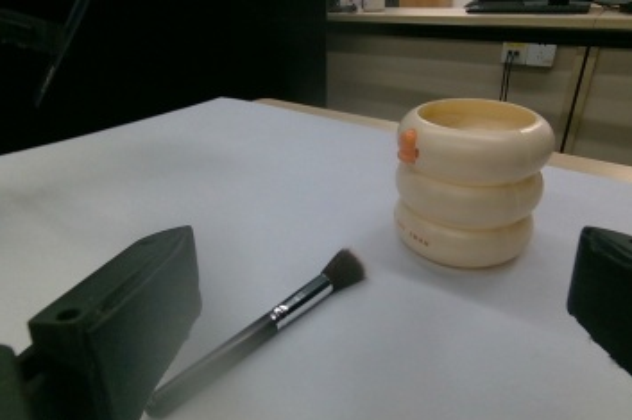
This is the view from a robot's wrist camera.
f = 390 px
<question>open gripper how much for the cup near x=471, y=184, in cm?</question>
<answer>Approximately 9.6 centimetres</answer>
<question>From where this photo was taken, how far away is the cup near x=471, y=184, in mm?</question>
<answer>Approximately 241 millimetres</answer>
